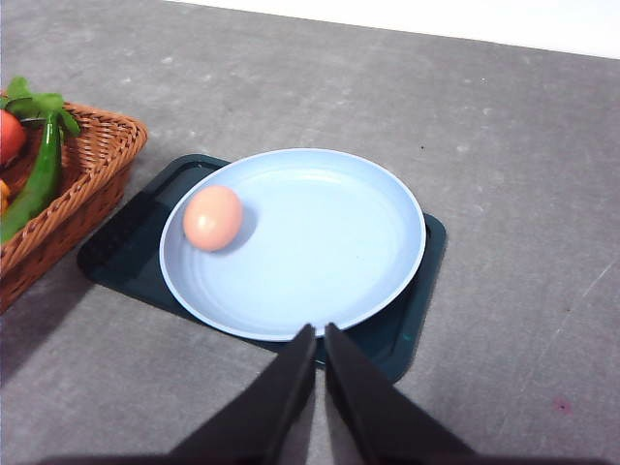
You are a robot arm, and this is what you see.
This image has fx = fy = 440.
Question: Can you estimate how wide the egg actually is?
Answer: Around 4.3 centimetres, I'd say.

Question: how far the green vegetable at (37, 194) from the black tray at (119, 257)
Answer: It comes to 8.5 centimetres.

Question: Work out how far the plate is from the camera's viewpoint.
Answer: I'd say 34.8 centimetres.

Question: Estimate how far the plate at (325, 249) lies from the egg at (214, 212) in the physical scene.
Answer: The distance is about 9.1 centimetres.

